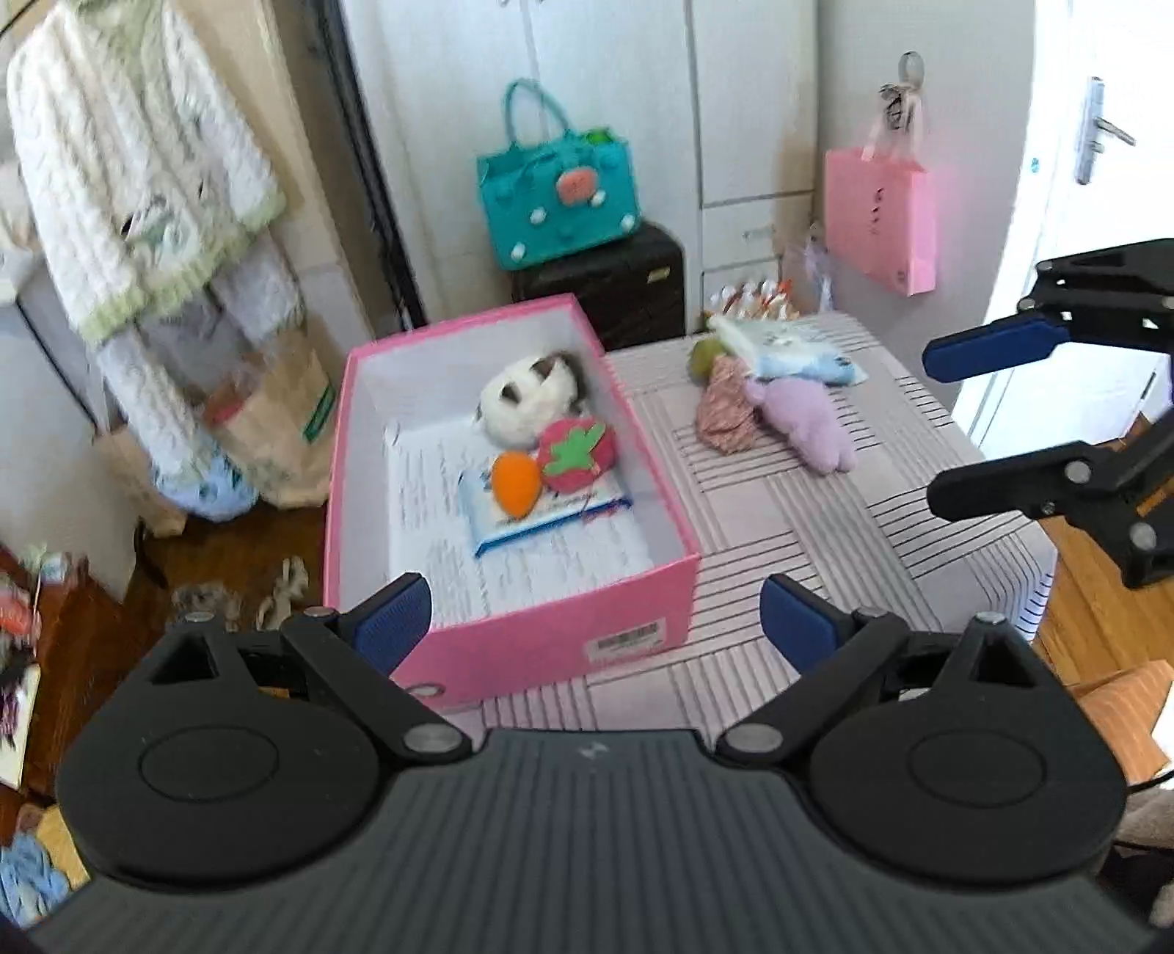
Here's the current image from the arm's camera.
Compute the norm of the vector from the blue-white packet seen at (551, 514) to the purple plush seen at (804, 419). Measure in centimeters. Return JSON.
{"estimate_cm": 22.5}

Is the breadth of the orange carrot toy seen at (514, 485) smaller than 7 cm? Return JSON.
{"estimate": true}

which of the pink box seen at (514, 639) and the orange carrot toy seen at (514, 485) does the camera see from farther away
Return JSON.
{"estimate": "orange carrot toy"}

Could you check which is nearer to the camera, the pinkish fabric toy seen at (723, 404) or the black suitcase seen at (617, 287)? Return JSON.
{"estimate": "pinkish fabric toy"}

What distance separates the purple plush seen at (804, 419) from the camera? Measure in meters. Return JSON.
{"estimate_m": 0.438}

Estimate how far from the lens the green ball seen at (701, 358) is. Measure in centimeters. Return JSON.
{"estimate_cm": 50.8}

